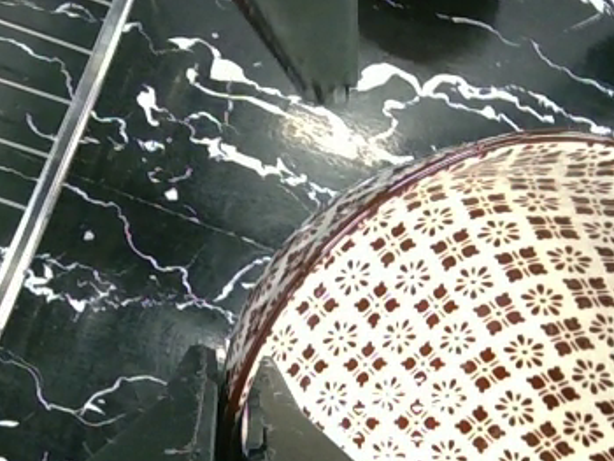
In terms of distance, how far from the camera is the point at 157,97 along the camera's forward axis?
14.94 inches

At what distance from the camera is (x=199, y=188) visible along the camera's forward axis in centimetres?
37.0

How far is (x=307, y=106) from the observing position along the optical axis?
1.302ft

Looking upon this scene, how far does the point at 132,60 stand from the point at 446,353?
0.272 meters

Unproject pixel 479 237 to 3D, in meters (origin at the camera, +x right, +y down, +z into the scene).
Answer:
(0.042, 0.002, 0.171)

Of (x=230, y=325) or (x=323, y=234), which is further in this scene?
(x=230, y=325)

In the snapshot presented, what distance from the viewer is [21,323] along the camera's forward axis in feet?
1.084

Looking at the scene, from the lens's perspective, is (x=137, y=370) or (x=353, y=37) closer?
(x=353, y=37)

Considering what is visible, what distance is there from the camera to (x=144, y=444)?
0.292 feet

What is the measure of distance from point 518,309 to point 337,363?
0.049 metres

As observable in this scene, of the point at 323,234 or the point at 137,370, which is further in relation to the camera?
the point at 137,370

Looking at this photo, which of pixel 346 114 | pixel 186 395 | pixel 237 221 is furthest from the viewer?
pixel 346 114

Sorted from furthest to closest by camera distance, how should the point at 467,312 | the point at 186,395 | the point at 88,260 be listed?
1. the point at 88,260
2. the point at 467,312
3. the point at 186,395

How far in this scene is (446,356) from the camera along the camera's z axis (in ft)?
0.605

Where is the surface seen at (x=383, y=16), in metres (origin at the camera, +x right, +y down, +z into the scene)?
(0.044, -0.127, 0.424)

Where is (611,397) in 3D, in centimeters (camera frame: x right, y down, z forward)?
(7.5, 4.2, 17.3)

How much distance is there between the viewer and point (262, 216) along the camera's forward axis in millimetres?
373

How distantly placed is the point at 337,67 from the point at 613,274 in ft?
0.274

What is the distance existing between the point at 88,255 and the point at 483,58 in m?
0.261

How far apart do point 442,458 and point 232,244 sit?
0.204 metres

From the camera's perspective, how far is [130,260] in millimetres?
351

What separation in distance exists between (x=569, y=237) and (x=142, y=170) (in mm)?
253

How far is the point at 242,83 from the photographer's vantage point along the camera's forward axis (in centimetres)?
39.3
